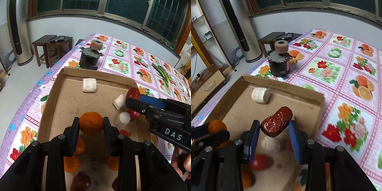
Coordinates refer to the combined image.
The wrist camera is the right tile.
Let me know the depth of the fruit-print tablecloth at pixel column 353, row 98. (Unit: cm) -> 18.0 centimeters.
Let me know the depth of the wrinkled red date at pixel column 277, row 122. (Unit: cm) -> 11.4 centimeters.
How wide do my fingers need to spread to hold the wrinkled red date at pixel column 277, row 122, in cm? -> 2.3 centimeters.
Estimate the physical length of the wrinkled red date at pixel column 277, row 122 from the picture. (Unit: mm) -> 44 millimeters.
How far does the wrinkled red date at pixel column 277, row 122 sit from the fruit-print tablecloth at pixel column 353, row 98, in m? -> 0.193 meters.
